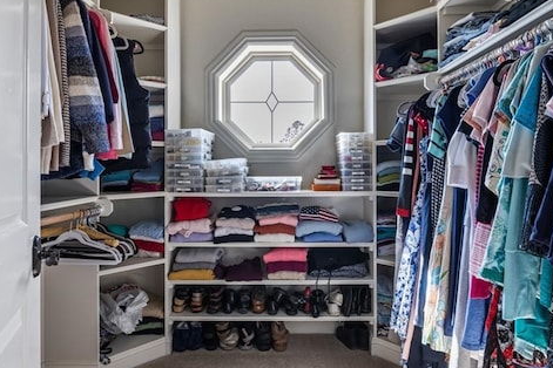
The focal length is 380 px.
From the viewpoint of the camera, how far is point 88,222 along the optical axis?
1780 mm

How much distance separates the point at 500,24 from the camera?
1289 mm

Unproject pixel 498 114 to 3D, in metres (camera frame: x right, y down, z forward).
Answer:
(0.60, -0.19, 1.01)

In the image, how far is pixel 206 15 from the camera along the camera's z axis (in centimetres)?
249

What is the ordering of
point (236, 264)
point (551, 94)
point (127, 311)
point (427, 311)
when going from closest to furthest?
point (551, 94) < point (427, 311) < point (127, 311) < point (236, 264)

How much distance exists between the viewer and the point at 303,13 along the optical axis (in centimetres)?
251

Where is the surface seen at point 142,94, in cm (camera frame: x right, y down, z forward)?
(-57, -39, 160)

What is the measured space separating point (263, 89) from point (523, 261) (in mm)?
2072

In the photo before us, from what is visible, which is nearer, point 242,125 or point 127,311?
point 127,311

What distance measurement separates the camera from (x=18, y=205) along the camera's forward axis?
0.79 m

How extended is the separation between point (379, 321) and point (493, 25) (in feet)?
5.41

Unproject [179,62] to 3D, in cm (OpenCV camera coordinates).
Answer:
(-63, -79, 243)

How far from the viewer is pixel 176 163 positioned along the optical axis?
7.21 ft

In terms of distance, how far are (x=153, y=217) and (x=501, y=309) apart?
205 cm

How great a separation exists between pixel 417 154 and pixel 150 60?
1.77 m

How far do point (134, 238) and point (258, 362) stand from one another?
3.32 ft

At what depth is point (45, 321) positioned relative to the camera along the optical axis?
1952 mm

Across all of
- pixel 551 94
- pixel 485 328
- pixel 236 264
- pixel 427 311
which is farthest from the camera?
pixel 236 264

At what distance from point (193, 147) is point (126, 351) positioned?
119cm

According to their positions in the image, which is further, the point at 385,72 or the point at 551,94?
the point at 385,72

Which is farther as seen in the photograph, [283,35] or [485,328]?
[283,35]

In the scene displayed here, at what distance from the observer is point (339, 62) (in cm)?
251

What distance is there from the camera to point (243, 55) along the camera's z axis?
8.41 ft
